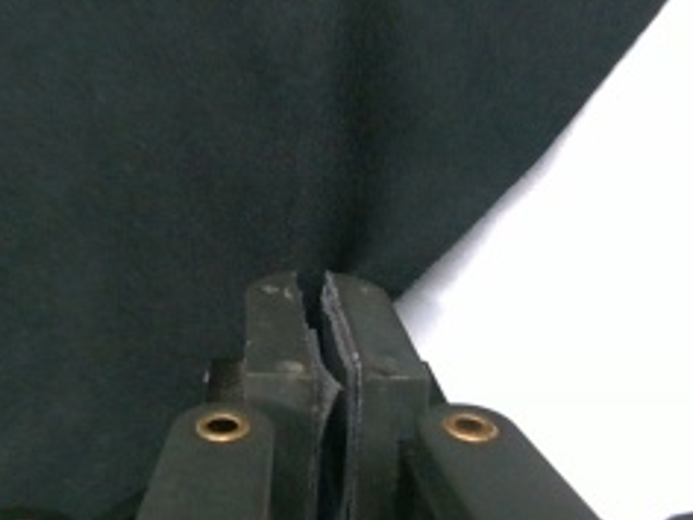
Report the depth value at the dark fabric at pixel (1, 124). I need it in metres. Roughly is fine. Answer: 0.17 meters.
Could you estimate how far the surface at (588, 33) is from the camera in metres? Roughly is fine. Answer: 0.15 meters.
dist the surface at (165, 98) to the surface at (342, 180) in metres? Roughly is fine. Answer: 0.06 meters.
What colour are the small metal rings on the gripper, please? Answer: Brass or gold
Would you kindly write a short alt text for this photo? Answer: Close-up wrist-camera view of a gripper in front of dark material, with a bright white area to one side.
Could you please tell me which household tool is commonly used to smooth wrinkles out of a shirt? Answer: An iron
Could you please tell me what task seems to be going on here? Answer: The gripper seems to be handling a piece of cloth.
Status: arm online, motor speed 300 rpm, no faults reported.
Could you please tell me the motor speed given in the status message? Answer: 300 rpm
